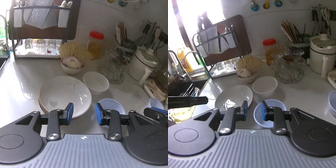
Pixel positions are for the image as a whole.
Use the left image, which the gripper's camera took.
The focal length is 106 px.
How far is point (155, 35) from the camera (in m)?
0.549
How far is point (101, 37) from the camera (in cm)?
58.0
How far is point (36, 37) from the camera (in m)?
0.499
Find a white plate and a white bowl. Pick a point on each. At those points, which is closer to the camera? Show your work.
White plate: pixel (65, 94), depth: about 40.3 cm
White bowl: pixel (96, 82), depth: about 49.6 cm
Compare the depths: 40.3 < 49.6
Closer: white plate
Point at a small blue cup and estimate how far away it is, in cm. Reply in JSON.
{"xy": [156, 103], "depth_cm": 47.5}
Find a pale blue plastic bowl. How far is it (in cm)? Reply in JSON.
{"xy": [112, 106], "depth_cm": 39.7}
